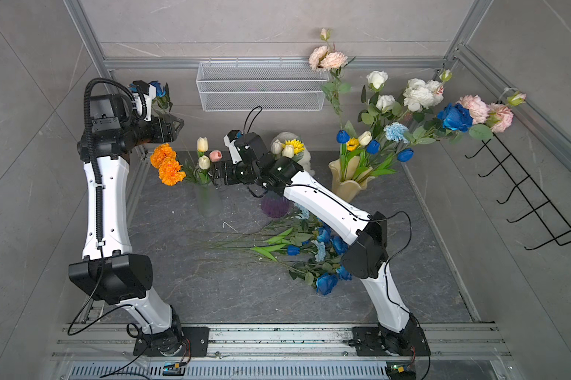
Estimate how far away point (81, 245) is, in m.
0.437
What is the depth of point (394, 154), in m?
0.781
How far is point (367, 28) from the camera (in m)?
0.860
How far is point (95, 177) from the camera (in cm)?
46.9
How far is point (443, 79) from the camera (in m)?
0.752
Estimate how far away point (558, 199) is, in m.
0.619
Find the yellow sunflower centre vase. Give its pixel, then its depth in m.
(298, 146), 0.857 m
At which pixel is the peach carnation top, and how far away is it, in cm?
(320, 59), 82.3 cm
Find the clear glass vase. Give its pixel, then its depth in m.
(210, 200), 1.044 m
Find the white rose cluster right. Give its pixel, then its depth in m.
(419, 94), 0.730 m
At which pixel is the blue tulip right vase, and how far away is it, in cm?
(406, 155), 75.5 cm
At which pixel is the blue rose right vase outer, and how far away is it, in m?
(454, 116), 0.610 m
